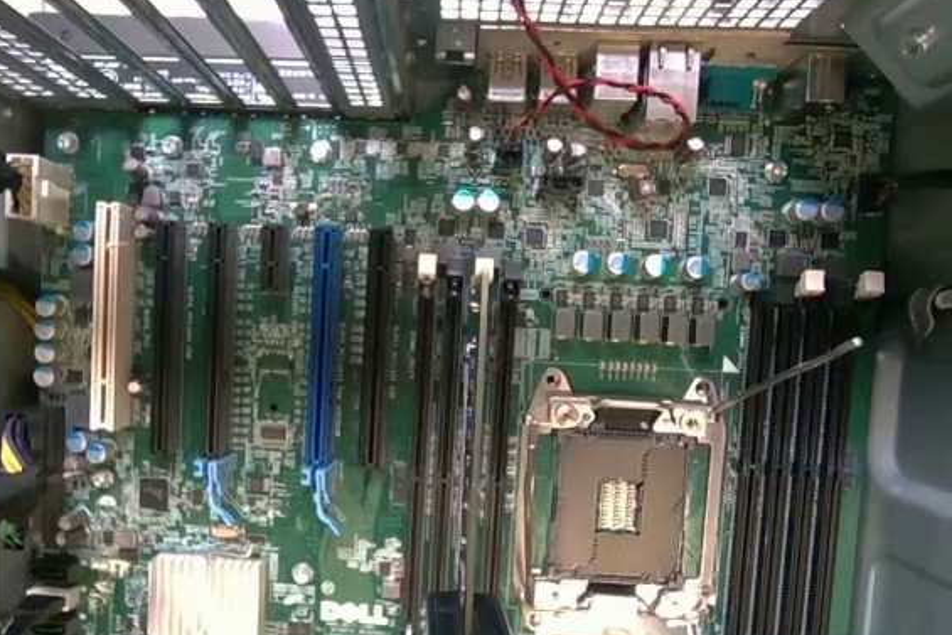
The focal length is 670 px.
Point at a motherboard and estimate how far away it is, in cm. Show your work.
Location: (369, 368)
Edges: (44, 401), (866, 399)
Span in pixels = sqrt((866 - 44)^2 + (401 - 399)^2) = 822 px
Actual span: about 32.0 cm
Distance = focal length * actual span / span in pixels = 670 * 32.0 / 822 = 26.1 cm
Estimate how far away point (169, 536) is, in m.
0.267
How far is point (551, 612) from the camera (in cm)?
25.5
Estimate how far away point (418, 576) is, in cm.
26.0
